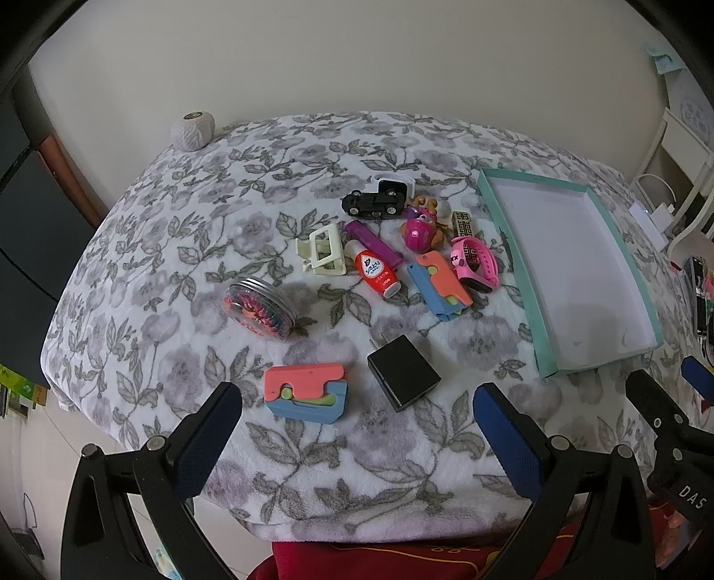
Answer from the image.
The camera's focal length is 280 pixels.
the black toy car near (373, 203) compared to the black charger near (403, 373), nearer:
black charger
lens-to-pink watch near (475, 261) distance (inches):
10.7
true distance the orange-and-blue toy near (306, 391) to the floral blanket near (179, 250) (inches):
11.4
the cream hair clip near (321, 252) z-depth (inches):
11.1
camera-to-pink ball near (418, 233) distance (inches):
10.7
